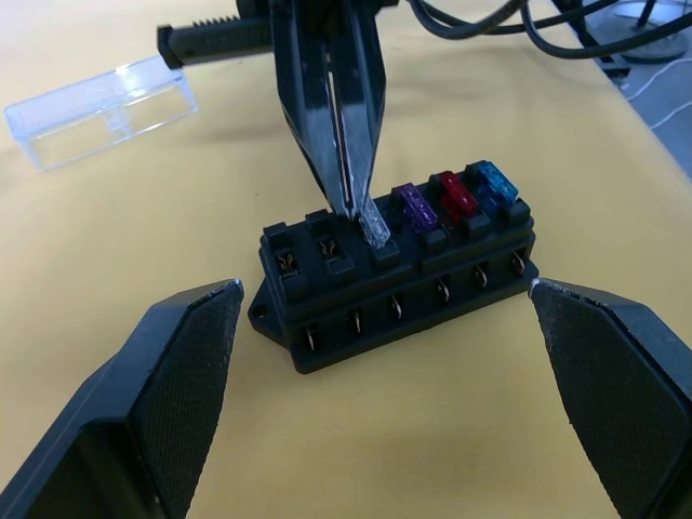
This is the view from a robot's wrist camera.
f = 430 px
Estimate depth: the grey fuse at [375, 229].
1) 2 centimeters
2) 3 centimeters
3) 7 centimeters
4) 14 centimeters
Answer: 4) 14 centimeters
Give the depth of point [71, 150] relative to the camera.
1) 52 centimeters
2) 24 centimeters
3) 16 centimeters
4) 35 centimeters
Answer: 2) 24 centimeters
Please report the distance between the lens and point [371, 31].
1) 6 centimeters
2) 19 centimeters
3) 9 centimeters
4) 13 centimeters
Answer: 4) 13 centimeters
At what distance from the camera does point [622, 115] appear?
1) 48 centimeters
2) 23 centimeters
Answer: 2) 23 centimeters
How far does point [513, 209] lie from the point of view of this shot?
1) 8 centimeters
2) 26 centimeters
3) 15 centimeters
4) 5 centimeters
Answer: 3) 15 centimeters
